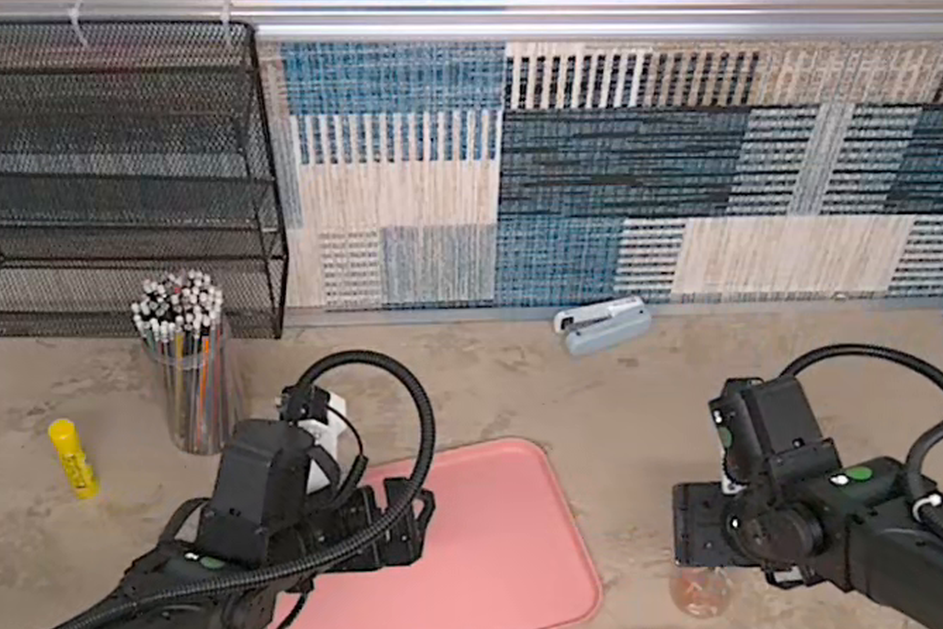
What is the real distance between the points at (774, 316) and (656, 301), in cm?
13.7
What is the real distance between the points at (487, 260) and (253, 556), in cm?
61.6
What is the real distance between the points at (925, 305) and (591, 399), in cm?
43.4
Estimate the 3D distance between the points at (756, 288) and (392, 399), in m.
0.46
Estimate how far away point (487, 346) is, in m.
1.21
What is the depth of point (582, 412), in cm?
114.7
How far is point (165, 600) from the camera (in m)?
0.63
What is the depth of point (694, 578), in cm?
96.1
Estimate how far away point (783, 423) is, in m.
0.72
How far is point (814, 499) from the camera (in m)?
0.66
